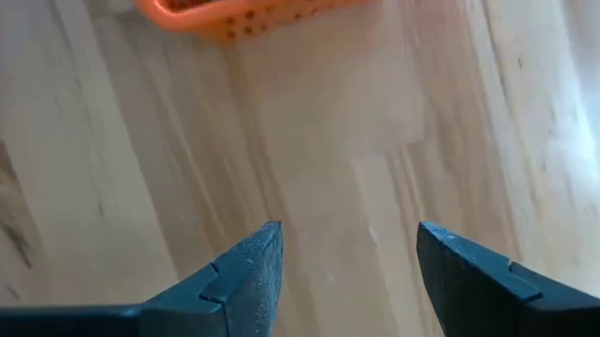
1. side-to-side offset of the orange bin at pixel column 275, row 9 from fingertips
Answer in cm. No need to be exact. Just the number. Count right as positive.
-3
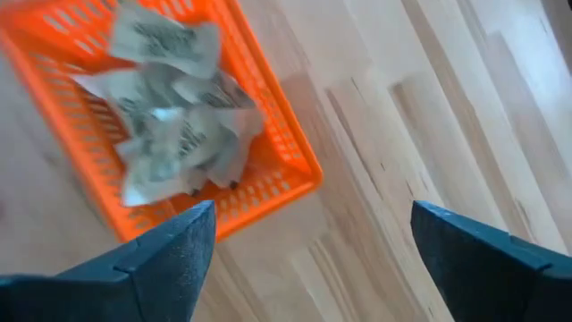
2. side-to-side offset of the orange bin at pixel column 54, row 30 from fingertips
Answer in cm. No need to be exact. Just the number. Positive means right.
-14
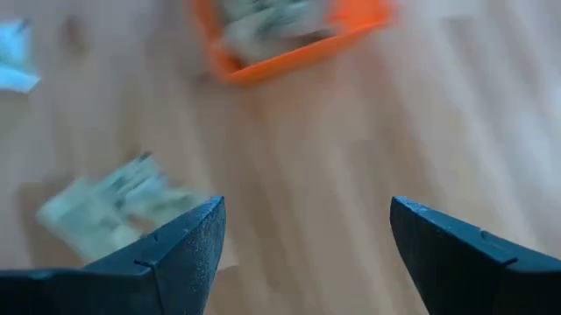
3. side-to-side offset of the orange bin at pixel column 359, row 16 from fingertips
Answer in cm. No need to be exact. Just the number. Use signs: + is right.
4
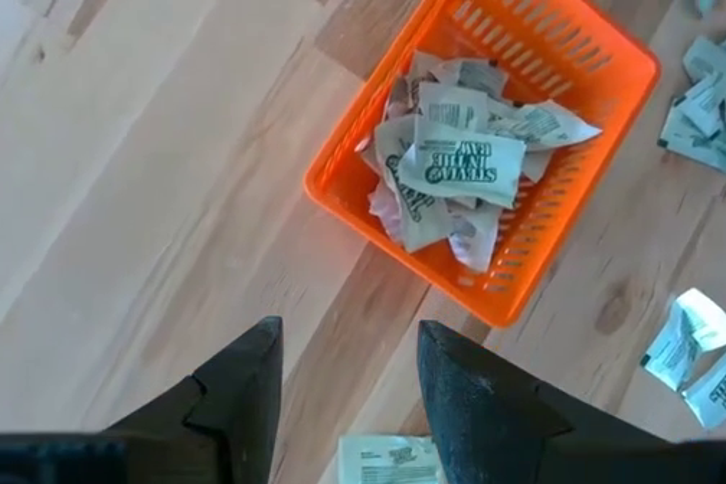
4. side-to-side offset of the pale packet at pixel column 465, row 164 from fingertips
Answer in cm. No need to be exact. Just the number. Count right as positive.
6
